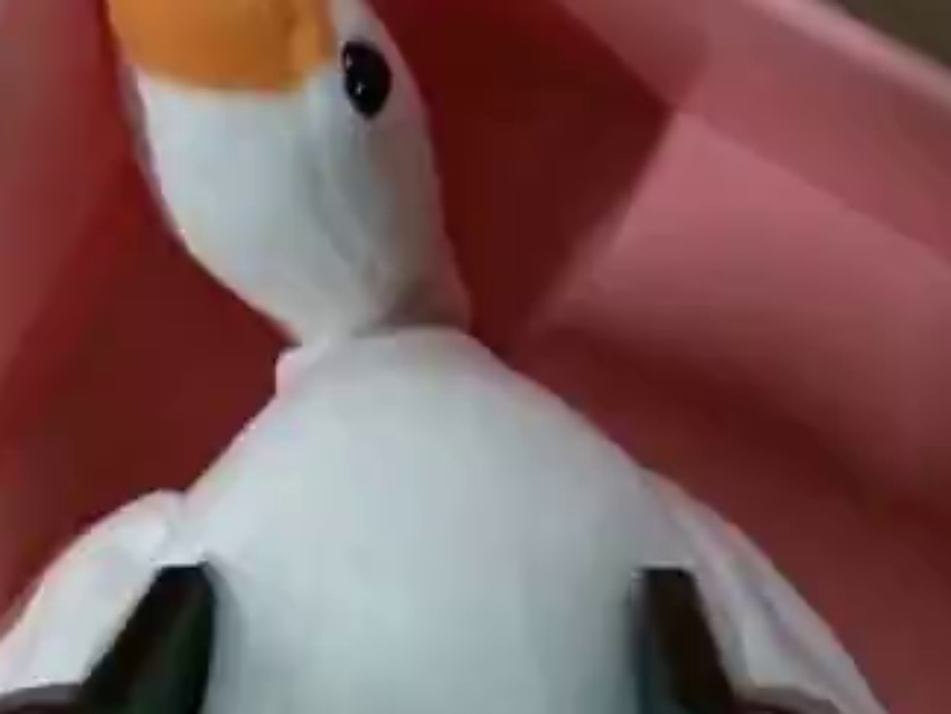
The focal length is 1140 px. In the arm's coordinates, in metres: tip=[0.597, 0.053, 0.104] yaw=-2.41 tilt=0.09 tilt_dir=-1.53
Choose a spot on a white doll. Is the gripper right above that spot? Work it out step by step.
White doll: pixel (403, 677)
Going straight down, the gripper lands at: (431, 609)
Gap right in the image ≈ -0.004 m
Gap up in the image ≈ 0.002 m
Image right, in the arm's axes = (cos(yaw), sin(yaw)) = (cos(-2.41), sin(-2.41)) = (-0.744, -0.668)
Image up, in the arm's axes = (-sin(yaw), cos(yaw)) = (0.668, -0.744)
Move = gap right × image right + gap up × image up = -0.004 × (-0.744, -0.668) + 0.002 × (0.668, -0.744) = (0.004, 0.001) m
Goal = tip + move = (0.597, 0.053) + (0.004, 0.001) = (0.601, 0.054) m
Length of the move = √(0.004² + 0.001²) = 0.004 m
Lined up (within 0.02 m)? 0.004 < 0.02, so yes
